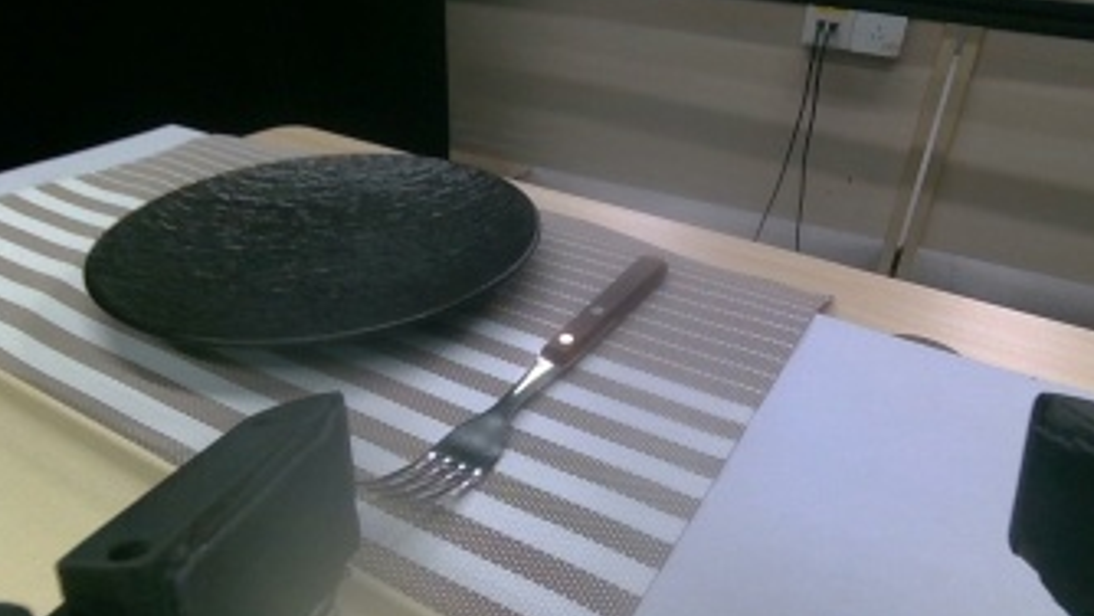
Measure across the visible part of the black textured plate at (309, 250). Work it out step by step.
Real span ≈ 19.9 cm
Edges: (85, 270), (535, 229)
Span in the image = √((535 − 85)² + (270 − 229)²) = 452 px
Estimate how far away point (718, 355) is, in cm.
31.1
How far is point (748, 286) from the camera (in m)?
0.363
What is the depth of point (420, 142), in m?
1.277
